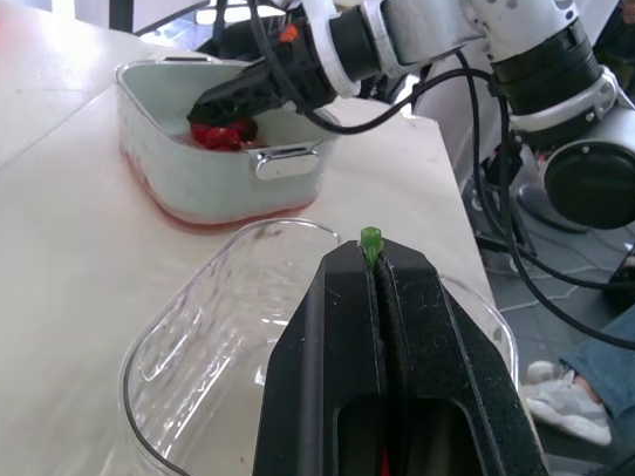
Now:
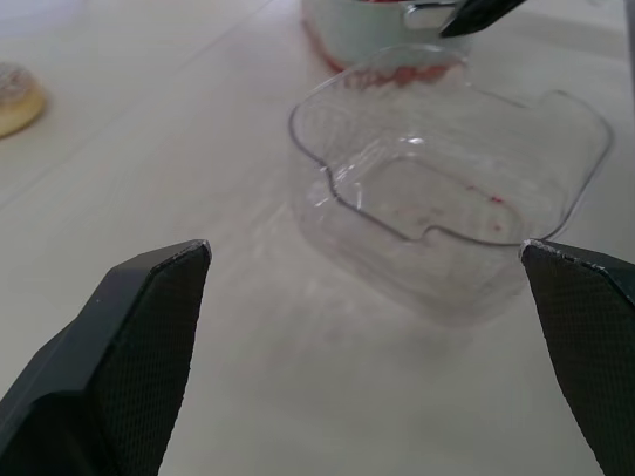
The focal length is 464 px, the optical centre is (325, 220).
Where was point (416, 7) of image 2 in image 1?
[268, 157]
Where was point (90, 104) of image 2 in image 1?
out of view
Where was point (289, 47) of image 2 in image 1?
[104, 181]
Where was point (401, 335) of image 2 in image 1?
out of view
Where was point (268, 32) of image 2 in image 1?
[74, 158]
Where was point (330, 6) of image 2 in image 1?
[162, 149]
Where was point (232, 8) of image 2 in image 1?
[20, 122]
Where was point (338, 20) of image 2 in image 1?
[172, 166]
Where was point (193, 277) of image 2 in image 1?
on the gripper
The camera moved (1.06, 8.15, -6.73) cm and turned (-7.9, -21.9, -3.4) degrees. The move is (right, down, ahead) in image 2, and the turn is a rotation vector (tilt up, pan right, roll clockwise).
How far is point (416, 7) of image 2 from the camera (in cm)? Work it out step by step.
Same point in image 1: (268, 157)
Lens distortion: small
With the camera's turn undone = (268, 157) rotated by (7.9, 21.9, 3.4) degrees = (456, 89)
Disparity in y = 89 - 7 = 82 px
Pixels from centre = 89 - 220 = -131 px
Depth = (focal length * move down - pixels from centre * move ahead) / disparity = (464 * 8.15 - (-131) * (-6.73)) / 82 = (3781.6 - 881.63) / 82 = 2899.97 / 82 = 35.4 cm
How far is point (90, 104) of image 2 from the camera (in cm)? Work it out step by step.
Same point in image 1: out of view, so can't triangulate
Estimated depth ≈ 36.6 cm
